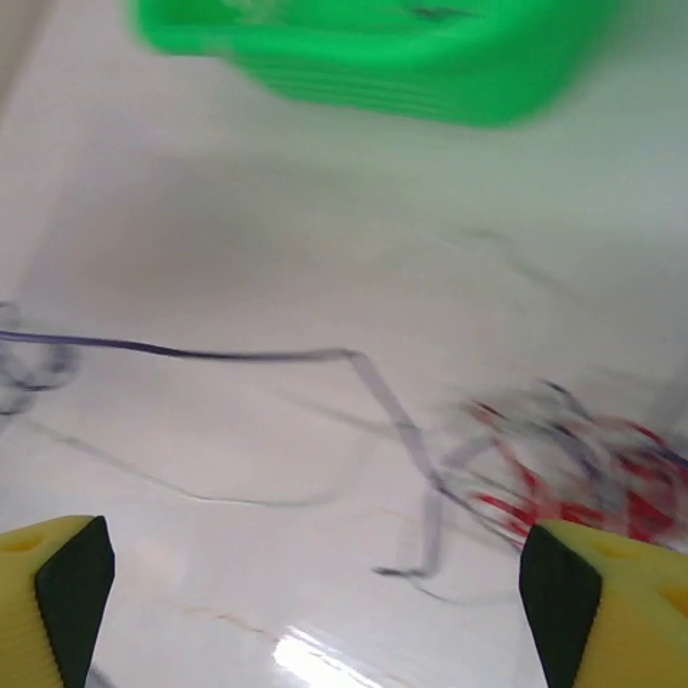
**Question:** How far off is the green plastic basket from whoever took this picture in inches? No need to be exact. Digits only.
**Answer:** 8

